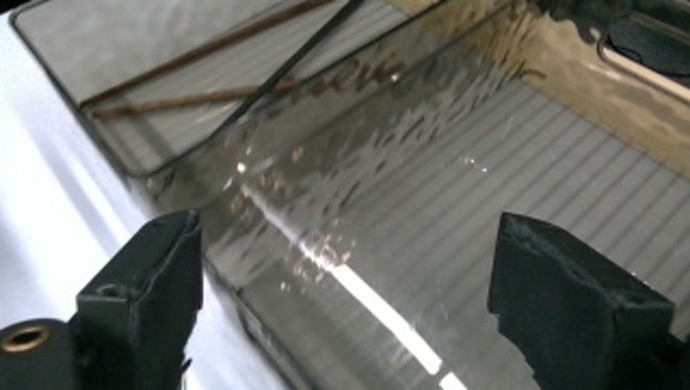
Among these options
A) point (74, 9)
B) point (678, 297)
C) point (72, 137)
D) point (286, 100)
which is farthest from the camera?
point (72, 137)

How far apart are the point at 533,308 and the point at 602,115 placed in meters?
0.25

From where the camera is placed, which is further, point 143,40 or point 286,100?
point 143,40

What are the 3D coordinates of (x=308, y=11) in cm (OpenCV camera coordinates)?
(-2.9, -14.1, 36.5)

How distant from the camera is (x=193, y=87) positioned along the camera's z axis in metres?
0.32

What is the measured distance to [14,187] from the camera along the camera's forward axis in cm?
27.2

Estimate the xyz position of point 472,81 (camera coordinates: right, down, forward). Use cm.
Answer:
(7.2, -6.5, 27.8)

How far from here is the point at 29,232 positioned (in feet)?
0.83

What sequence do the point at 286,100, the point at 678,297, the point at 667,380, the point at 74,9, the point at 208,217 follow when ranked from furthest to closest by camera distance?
the point at 74,9, the point at 678,297, the point at 286,100, the point at 208,217, the point at 667,380

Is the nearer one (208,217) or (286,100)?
(208,217)

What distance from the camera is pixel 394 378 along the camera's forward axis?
21.4cm

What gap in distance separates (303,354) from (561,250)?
0.16 meters

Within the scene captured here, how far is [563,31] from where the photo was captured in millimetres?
296

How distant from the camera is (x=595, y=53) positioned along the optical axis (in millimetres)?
293

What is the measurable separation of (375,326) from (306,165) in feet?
0.28

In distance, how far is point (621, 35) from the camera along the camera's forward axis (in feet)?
0.92

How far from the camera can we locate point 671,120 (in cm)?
28.1

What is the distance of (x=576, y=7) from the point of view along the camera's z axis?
0.930 feet

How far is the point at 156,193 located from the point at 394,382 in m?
0.13

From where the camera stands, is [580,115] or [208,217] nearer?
[208,217]

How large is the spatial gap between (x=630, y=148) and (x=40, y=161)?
362 millimetres

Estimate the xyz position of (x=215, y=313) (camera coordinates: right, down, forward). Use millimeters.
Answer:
(-65, 59, 229)

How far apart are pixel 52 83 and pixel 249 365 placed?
16.5cm
